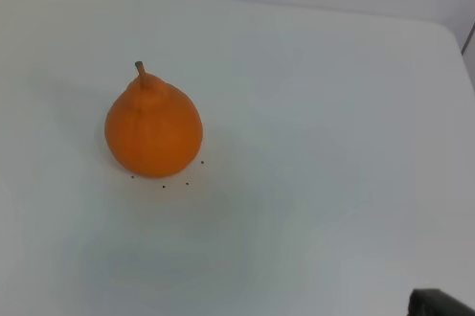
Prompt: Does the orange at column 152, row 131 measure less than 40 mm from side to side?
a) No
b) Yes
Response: a) No

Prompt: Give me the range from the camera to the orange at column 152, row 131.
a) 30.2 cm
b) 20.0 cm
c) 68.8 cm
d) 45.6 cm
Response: d) 45.6 cm

